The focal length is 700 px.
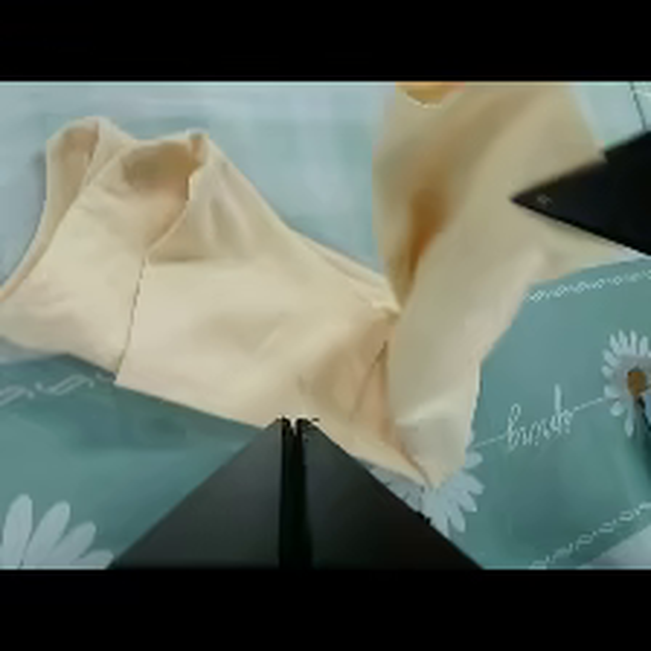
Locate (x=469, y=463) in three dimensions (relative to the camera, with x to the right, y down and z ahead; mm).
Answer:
(133, 102, 559)

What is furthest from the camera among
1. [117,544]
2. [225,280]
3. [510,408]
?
[510,408]

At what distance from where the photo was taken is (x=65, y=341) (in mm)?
406

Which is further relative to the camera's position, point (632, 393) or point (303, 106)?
point (632, 393)

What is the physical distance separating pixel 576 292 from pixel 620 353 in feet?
0.269

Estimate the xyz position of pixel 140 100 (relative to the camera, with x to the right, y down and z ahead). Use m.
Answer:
(-0.109, -0.159, 0.467)

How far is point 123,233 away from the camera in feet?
1.443

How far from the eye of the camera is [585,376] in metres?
0.669

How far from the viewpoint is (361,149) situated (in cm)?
56.9

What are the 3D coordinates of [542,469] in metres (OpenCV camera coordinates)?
(0.207, 0.115, 0.604)

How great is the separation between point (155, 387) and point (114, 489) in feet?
0.213

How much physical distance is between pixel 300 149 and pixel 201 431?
232 millimetres

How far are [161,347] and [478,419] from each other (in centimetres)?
27.9

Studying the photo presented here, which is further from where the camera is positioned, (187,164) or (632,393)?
(632,393)

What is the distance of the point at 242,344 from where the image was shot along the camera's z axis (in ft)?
1.538

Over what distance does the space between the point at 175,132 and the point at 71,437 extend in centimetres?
21.8

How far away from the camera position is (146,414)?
1.387ft

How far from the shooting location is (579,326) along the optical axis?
68.0 centimetres

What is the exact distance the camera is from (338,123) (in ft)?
1.842

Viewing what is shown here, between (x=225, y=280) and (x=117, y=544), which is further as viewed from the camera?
(x=225, y=280)

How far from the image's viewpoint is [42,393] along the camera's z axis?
0.392 m

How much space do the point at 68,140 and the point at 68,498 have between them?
0.217 metres

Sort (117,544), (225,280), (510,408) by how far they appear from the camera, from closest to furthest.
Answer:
(117,544), (225,280), (510,408)
